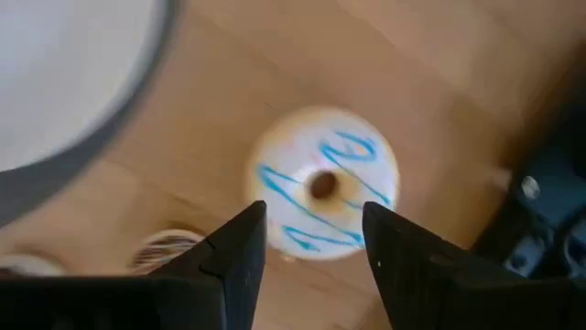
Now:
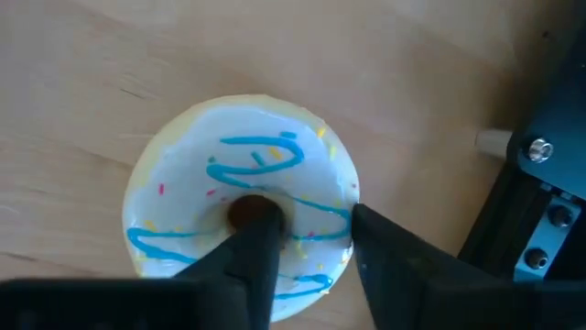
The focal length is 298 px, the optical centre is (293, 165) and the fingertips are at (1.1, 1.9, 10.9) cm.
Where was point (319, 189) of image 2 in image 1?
[377, 181]
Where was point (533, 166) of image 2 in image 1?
[526, 200]
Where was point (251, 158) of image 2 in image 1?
[345, 147]
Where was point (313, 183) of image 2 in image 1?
[375, 176]
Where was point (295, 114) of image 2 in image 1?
[376, 134]
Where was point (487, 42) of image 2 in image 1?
[501, 110]
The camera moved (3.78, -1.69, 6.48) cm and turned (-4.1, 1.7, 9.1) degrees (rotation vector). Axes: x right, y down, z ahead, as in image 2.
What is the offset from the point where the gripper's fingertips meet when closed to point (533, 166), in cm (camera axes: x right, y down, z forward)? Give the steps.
In image 1: (526, 200)
Lens distortion: small
Corrected for the turn = (526, 200) rotated by (4.1, -1.7, -9.1) degrees = (513, 142)
Shift in y = 142 - 166 = -24 px
Pixels from centre = 142 - 165 = -23 px
Depth = (focal length * move down - pixels from centre * move ahead) / shift = (298 * (-1.69) - (-23) * 6.48) / (-24) = (-503.62 - (-149.04)) / (-24) = -354.58 / (-24) = 14.8 cm
Right of the camera ~ 12.1 cm
Down from the camera ~ 0.0 cm
Offset = (right, down, depth) - fingertips = (12.1, 0.0, 14.8) - (1.1, 1.9, 10.9) = (11.0, -1.9, 3.9) cm
Is that point where the fingertips would close? no
